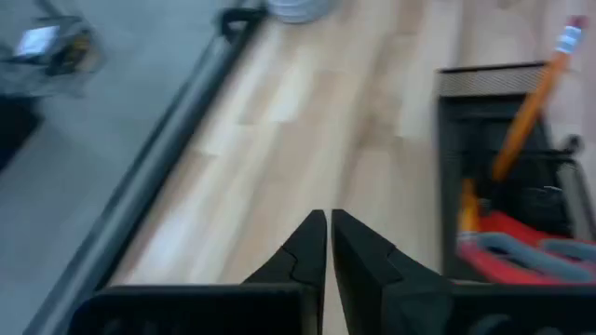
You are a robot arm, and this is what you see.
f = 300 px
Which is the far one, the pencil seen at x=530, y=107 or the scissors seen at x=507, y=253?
The pencil
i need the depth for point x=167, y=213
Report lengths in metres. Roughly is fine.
Around 0.39 m
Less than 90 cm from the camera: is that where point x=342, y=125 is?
Yes
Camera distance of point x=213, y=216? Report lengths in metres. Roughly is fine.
Around 0.37 m
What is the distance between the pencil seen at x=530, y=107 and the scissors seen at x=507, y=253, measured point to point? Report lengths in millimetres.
Around 107 mm
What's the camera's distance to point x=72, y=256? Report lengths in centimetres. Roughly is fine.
Around 152 cm
